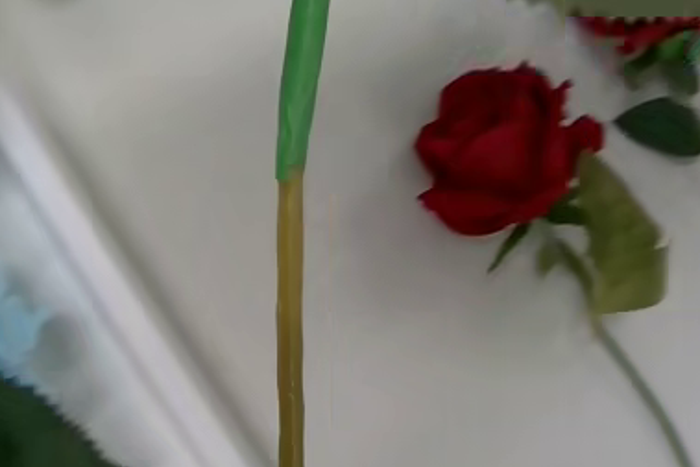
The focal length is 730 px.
### If this photo were rotated 180 degrees, would the bloom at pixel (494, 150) end up right of centre?
no

### Seen through the front of a slide of this image, which side holds the bloom, right or left?
right

